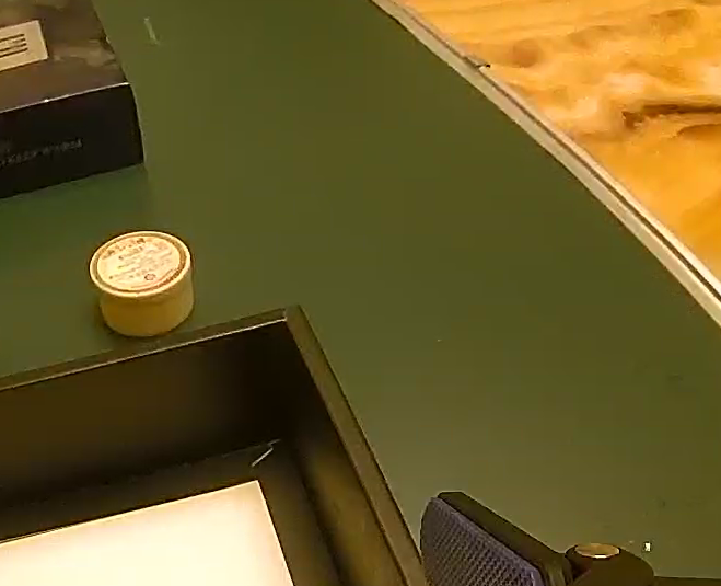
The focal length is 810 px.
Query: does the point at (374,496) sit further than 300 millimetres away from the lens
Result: no
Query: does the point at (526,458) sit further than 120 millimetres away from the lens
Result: yes
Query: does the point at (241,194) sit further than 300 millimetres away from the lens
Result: yes
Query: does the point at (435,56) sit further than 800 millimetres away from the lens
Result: no
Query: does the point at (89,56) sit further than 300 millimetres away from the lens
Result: yes
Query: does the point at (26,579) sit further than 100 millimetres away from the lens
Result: yes
